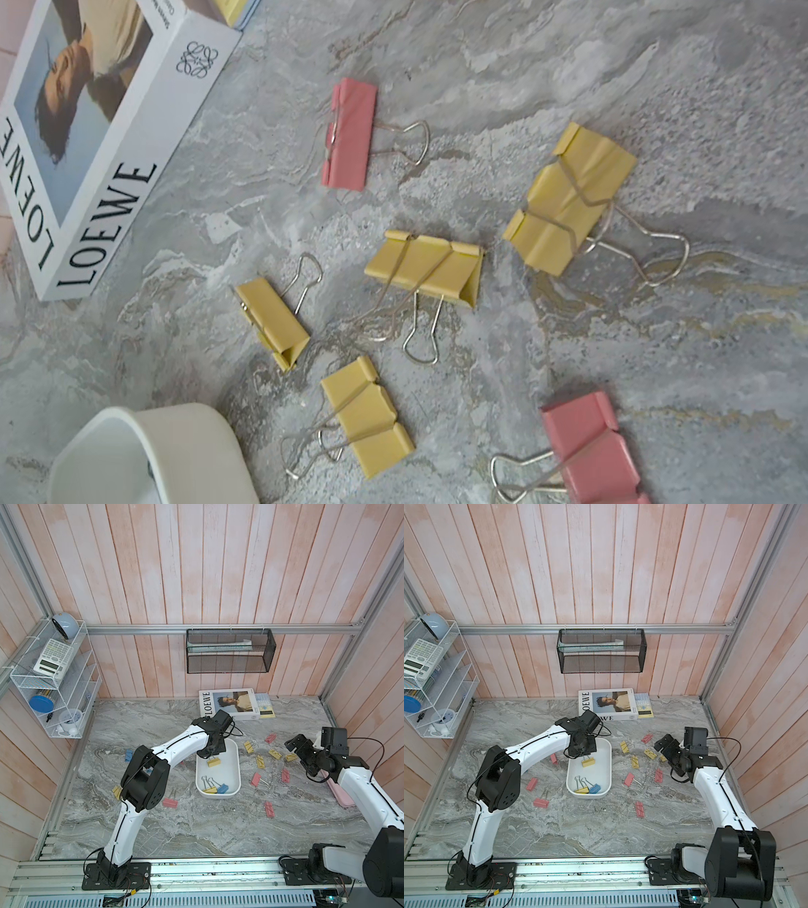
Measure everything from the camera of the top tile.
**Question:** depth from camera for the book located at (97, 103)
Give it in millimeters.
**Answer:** Estimated at 337mm.

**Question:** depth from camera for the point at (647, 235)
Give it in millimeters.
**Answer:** Estimated at 192mm.

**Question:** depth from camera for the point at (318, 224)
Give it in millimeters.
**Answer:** Estimated at 281mm.

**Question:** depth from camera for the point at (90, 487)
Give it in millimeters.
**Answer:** Estimated at 340mm.

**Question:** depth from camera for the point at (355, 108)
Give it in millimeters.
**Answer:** Estimated at 249mm.

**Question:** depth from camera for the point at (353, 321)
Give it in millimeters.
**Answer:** Estimated at 267mm.

